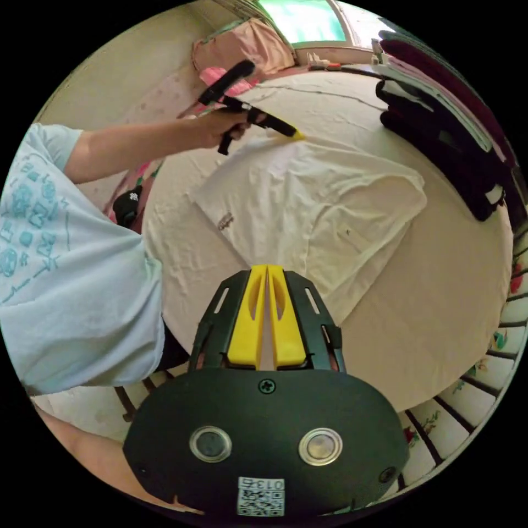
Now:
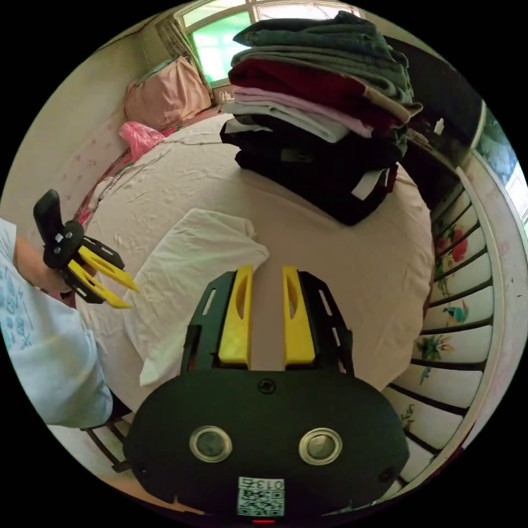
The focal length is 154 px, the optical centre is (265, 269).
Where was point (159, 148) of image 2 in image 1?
[256, 91]
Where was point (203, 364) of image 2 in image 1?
on the gripper
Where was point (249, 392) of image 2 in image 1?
on the gripper
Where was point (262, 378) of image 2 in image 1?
on the gripper
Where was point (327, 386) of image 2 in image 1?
on the gripper
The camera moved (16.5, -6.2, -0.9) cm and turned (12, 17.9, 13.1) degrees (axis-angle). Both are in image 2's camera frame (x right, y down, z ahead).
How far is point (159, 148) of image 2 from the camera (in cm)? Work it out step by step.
Match in image 1: (256, 91)
Lens distortion: too large to triangulate
Depth ≈ 49.5 cm
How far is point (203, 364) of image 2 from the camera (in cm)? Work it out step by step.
Match in image 1: it moves with the camera, so can't triangulate
Depth ≈ 5.6 cm
